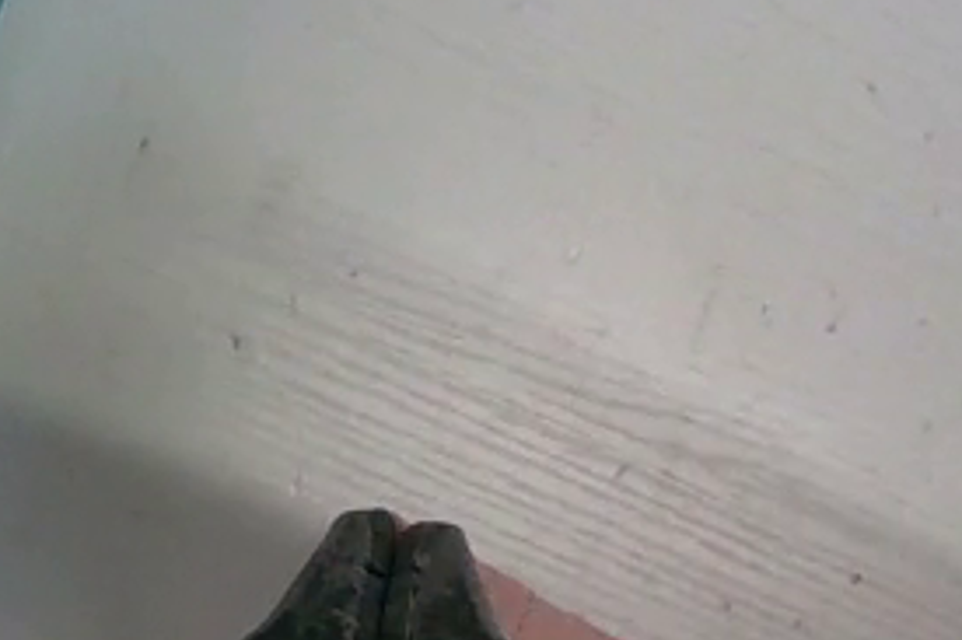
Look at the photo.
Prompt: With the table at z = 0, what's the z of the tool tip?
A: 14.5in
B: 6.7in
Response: B

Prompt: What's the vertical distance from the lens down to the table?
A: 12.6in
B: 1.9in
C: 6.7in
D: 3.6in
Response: A

